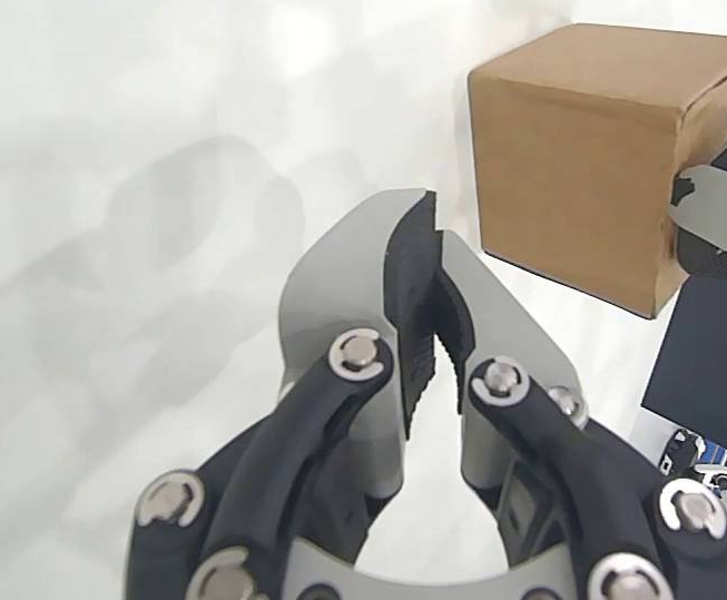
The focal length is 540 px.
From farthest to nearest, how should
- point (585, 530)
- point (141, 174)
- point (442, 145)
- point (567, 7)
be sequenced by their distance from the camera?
1. point (567, 7)
2. point (442, 145)
3. point (141, 174)
4. point (585, 530)

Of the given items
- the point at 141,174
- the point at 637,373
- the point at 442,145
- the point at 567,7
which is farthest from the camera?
the point at 637,373

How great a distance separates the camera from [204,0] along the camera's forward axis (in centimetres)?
11.7

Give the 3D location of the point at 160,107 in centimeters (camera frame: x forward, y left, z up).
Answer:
(12.0, 4.6, 4.3)

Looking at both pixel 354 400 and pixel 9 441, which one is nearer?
pixel 354 400

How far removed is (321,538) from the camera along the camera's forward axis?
0.080m

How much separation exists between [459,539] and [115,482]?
250 millimetres

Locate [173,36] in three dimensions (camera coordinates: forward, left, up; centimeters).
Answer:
(11.6, 4.2, 5.8)

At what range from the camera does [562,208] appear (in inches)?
7.29

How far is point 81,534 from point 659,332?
560 millimetres

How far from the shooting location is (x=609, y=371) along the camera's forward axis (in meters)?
0.462

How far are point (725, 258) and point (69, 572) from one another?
0.702ft

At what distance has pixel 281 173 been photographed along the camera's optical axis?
14.9cm

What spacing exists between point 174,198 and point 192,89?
0.026 m

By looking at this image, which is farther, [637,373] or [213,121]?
[637,373]

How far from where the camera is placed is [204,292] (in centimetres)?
14.7

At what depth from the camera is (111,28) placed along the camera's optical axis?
0.107 meters

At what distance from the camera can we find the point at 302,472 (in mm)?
74

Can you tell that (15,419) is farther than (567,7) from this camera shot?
No

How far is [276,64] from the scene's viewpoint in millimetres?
135

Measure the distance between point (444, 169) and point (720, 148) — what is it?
10.0 centimetres

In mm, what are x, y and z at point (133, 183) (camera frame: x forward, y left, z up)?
(123, 52, 26)

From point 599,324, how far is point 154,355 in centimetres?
34.5
